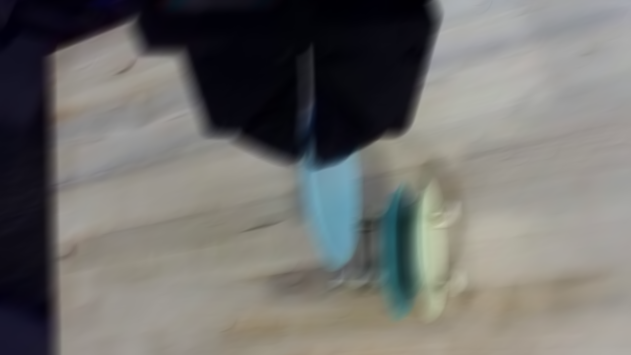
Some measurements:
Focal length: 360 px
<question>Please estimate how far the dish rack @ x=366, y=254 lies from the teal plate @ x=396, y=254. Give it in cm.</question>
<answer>around 11.3 centimeters</answer>
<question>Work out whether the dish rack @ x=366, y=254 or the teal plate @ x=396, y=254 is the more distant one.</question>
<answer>the dish rack</answer>
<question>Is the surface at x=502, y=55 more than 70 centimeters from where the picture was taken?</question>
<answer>nope</answer>
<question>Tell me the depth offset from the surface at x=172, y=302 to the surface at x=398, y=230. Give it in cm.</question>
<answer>around -16.4 centimeters</answer>
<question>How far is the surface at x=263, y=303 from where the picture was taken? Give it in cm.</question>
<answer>around 42.2 centimeters</answer>
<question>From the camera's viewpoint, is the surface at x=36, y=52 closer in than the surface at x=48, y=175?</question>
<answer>yep</answer>
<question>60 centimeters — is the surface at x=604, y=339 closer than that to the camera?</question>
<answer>yep</answer>
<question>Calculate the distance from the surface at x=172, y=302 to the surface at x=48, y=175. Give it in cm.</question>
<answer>around 172.0 centimeters</answer>
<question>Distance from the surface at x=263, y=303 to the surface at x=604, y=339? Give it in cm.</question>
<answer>around 33.4 centimeters</answer>
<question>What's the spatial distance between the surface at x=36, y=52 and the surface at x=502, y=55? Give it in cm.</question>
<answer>around 131.8 centimeters</answer>
